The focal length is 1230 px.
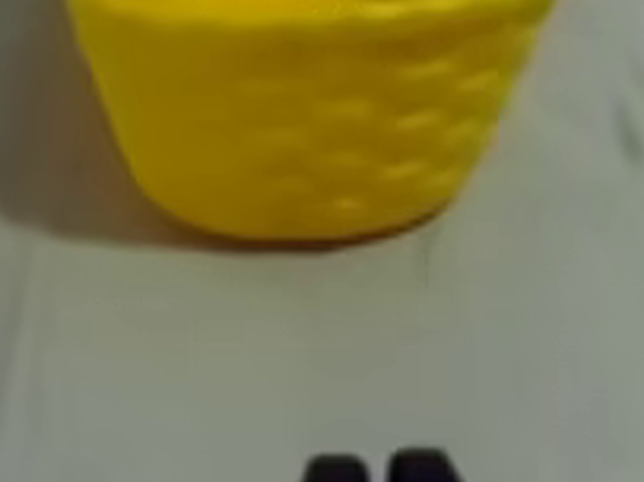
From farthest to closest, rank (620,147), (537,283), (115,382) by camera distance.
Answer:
(620,147) > (537,283) > (115,382)

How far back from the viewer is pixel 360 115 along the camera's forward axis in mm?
441

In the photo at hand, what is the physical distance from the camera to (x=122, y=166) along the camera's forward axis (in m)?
0.53

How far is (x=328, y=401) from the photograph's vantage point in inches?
16.83

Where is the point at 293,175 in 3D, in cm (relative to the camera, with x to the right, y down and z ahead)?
(-1.1, -2.4, 45.7)

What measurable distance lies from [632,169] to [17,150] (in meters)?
0.27

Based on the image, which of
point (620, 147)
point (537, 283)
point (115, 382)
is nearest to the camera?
point (115, 382)

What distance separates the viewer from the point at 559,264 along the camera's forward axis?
489 millimetres

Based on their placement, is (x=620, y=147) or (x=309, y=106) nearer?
(x=309, y=106)

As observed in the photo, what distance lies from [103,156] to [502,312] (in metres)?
0.19

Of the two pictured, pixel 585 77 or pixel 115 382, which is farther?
pixel 585 77

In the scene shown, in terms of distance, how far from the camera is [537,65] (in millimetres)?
603

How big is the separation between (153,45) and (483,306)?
0.524 feet

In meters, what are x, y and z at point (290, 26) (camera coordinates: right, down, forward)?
(-0.011, -0.071, 0.405)

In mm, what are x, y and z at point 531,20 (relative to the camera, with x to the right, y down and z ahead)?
(77, -82, 447)

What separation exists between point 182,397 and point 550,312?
0.15 metres

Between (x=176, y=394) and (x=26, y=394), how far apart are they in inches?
2.08

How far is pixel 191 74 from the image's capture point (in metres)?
0.42

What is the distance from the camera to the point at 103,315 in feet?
1.49

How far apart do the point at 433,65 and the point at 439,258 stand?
0.09 m

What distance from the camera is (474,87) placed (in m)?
0.45

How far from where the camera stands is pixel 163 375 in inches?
17.00
